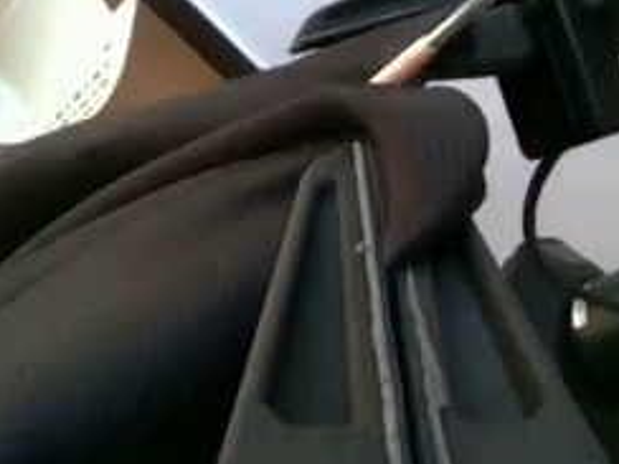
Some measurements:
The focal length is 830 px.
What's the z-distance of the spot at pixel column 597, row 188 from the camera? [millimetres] 1434
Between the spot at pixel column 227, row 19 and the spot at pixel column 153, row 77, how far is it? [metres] 0.178
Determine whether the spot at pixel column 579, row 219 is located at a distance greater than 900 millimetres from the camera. yes
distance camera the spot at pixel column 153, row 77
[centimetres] 155.7
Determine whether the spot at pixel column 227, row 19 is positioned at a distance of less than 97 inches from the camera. yes
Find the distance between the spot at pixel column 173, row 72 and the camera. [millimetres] 1587
